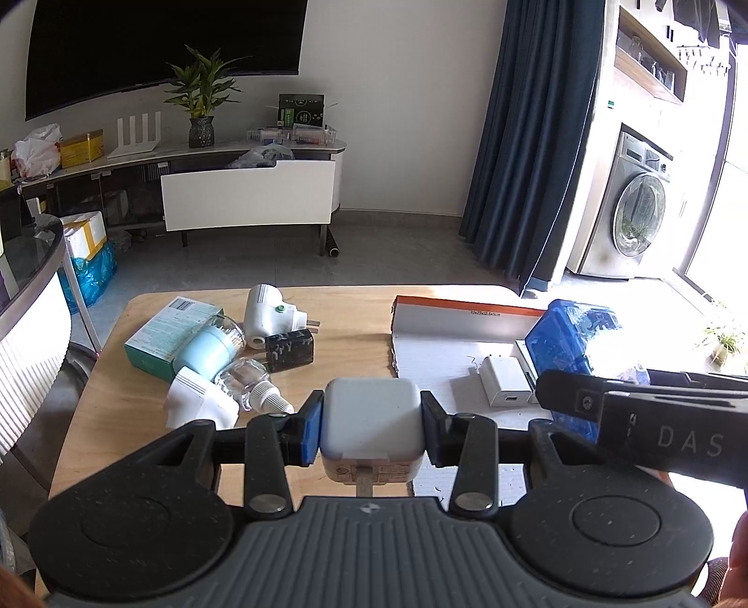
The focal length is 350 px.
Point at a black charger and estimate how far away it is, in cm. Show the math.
Position in the image: (290, 351)
Endpoints: (266, 355), (313, 345)
Size in the image = sqrt((313 - 266)^2 + (355 - 345)^2) = 48 px
Real size: about 4.6 cm
Distance = focal length * real size / size in the image = 350 * 4.6 / 48 = 33.5 cm
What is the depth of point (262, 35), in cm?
97.1
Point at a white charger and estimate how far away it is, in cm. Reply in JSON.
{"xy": [503, 381], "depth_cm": 31.1}
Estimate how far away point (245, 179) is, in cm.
98.5
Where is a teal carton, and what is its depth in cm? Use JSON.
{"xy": [164, 335], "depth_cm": 30.3}
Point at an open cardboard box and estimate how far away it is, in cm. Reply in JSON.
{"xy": [421, 360], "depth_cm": 36.2}
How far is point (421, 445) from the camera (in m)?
0.114
